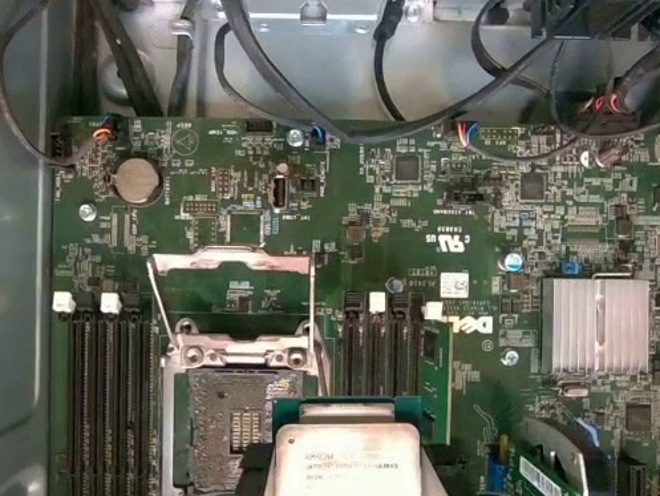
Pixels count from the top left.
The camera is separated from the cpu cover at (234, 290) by 240 millimetres.
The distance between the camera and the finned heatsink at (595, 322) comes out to 233 millimetres.
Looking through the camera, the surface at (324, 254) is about 241 millimetres away.
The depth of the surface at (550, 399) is 243 millimetres.
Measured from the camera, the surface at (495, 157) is 241 millimetres away.
